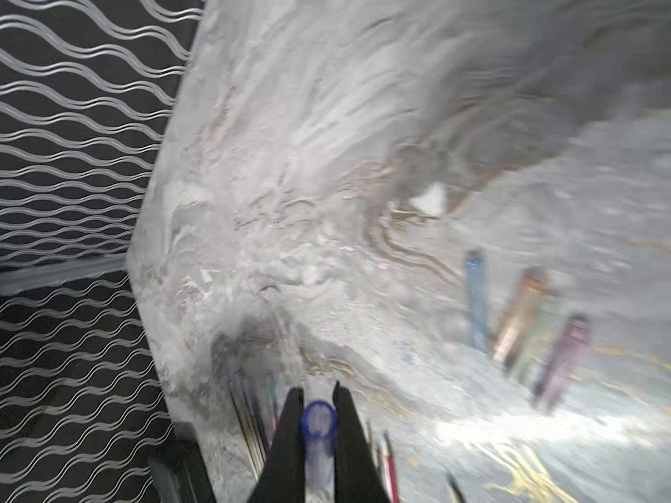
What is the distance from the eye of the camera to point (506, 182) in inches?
5.97

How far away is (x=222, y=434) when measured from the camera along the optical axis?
0.475 meters

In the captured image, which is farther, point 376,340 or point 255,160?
point 255,160

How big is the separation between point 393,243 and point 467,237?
5.0cm

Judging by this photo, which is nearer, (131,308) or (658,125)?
(658,125)

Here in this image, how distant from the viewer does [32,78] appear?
33.1 centimetres

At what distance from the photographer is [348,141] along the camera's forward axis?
0.701 feet

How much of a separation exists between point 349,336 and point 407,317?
0.202 ft

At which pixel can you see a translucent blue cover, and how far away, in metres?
(318,420), 0.076 metres

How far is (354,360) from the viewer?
0.810 ft

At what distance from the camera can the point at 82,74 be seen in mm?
351

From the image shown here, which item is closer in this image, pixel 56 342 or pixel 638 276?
pixel 638 276

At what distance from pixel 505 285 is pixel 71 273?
96.9 cm

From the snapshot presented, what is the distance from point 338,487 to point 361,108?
20.1cm

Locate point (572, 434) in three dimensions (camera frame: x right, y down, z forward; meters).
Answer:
(0.123, 0.089, 0.152)

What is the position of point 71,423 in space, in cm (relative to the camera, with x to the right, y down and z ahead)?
(-60.2, 36.4, 62.8)

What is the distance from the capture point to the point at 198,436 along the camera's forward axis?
0.565 m

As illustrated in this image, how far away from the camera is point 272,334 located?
326 millimetres
